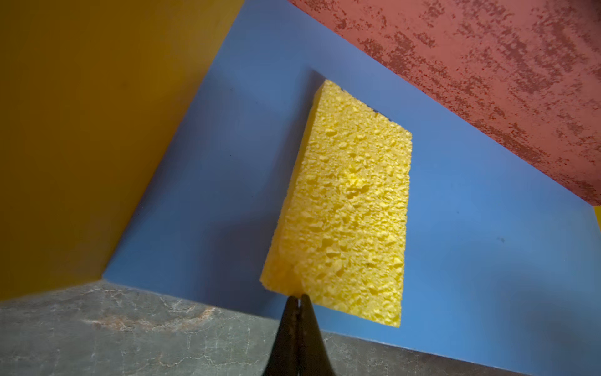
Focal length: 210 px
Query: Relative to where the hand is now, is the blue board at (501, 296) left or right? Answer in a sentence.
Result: With respect to the fingers, the blue board at (501, 296) is located on the right.
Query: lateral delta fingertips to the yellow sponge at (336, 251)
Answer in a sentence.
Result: To line the gripper up with the yellow sponge at (336, 251), it needs to move 1.9 cm right.
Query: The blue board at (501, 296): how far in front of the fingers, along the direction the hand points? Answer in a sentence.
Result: The forward offset of the blue board at (501, 296) from the gripper's fingertips along the gripper's axis is 5.1 cm.
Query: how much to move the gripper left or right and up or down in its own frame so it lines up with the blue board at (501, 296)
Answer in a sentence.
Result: To line the gripper up with the blue board at (501, 296) in its own frame, it should move 16.3 cm right and 6.2 cm down.
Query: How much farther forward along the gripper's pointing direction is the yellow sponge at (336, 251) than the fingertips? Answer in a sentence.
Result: Along where the gripper points, the separation between its tips and the yellow sponge at (336, 251) is 2.0 cm.
